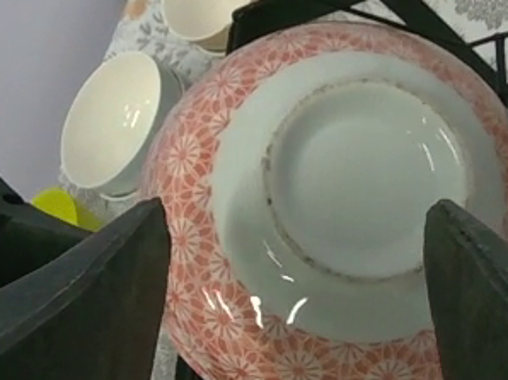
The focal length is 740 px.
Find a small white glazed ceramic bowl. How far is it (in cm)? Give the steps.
Location: (128, 94)
Edge pixels: (83, 186), (147, 56)
Span in pixels = √((147 − 83)² + (186 − 56)²) = 145 px
Physical span ≈ 11.3 cm
Distance from the camera = focal length × physical span / span in pixels = 740 × 11.3 / 145 = 57.7 cm
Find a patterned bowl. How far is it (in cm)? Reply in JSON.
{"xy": [338, 128], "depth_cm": 16.7}
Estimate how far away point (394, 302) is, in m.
0.162
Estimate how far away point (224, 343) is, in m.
0.175
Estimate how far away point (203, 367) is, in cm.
19.0
